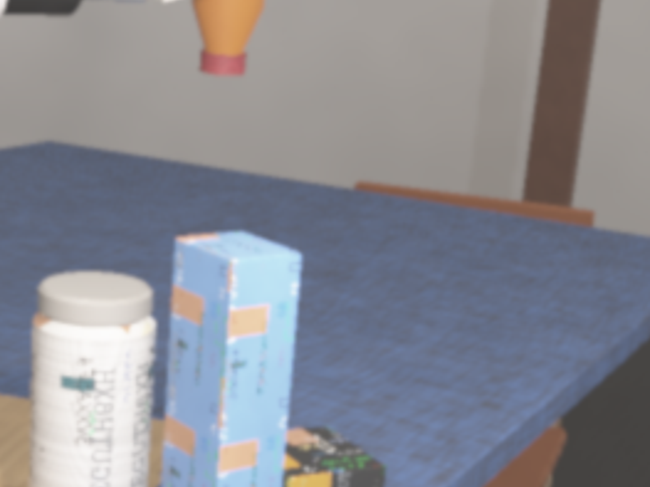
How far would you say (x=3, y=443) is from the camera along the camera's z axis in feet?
2.78

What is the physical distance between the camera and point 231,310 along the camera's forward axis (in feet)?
2.00

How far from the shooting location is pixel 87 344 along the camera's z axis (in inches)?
26.24

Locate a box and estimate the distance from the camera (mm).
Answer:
(226, 423), 624 mm

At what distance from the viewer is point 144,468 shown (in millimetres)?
709
